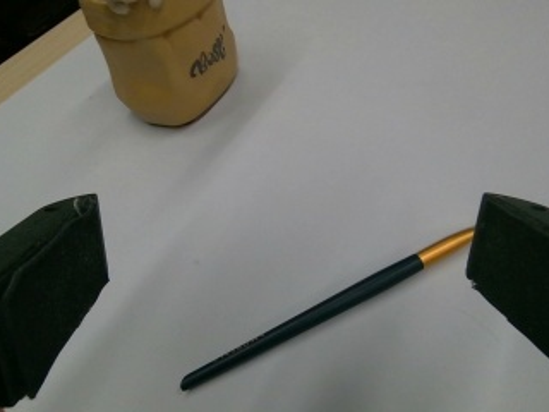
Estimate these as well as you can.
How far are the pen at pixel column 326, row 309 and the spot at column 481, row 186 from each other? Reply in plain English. A straight line from the pen at pixel column 326, row 309 to the spot at column 481, row 186 would be 9.8 centimeters long.
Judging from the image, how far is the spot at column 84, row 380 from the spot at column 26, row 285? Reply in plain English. A straight line from the spot at column 84, row 380 to the spot at column 26, row 285 would be 11.1 centimeters long.
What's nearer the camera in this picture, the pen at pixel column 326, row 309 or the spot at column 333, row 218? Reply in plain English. Comparing how far the pen at pixel column 326, row 309 and the spot at column 333, row 218 are from the camera, the nearer is the pen at pixel column 326, row 309.
